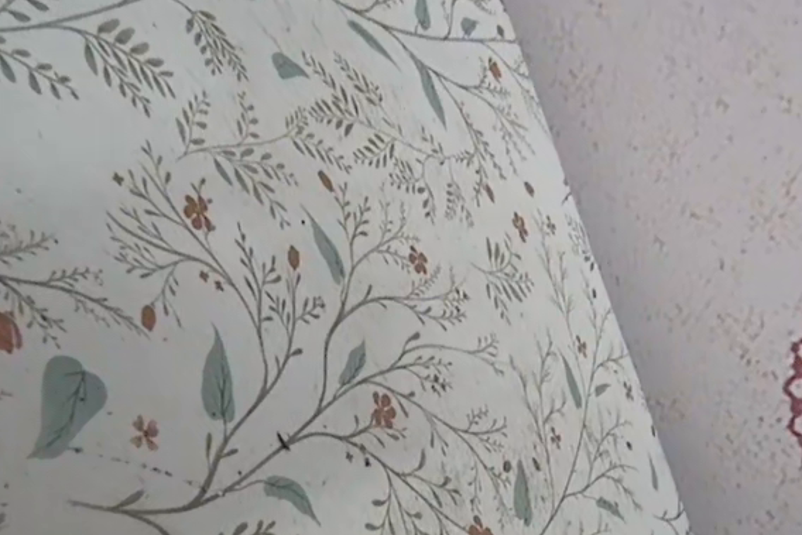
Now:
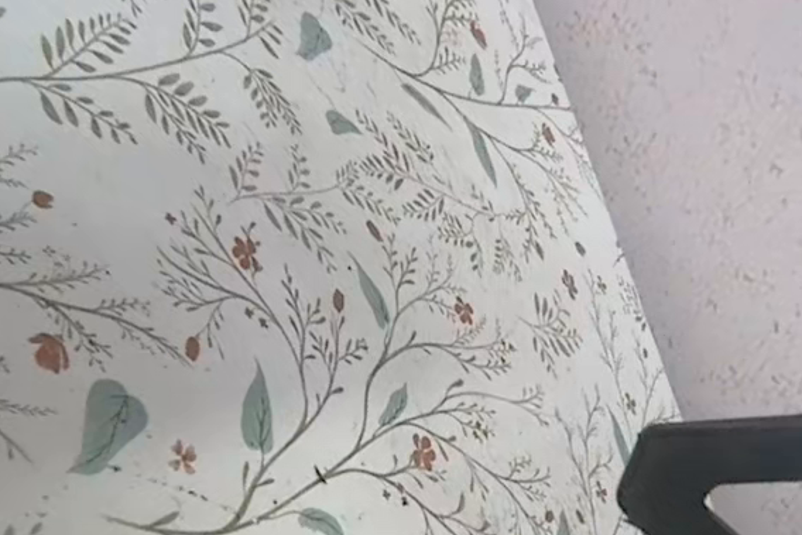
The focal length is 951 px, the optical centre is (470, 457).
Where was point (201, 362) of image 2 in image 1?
[158, 331]
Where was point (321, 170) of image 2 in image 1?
[269, 118]
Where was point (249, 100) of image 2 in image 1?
[192, 46]
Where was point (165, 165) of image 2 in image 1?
[110, 121]
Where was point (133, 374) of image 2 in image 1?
[89, 349]
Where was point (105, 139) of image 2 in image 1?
[44, 94]
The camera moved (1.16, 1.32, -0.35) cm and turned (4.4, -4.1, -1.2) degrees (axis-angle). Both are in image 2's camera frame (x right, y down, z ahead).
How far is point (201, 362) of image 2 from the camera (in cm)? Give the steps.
Same point in image 1: (158, 331)
Lens distortion: small, but non-square pixels can throw off triangulation
Depth by eye: about 29.9 cm
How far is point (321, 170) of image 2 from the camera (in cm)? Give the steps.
Same point in image 1: (269, 118)
Lens distortion: small, but non-square pixels can throw off triangulation
Depth by eye: about 37.3 cm
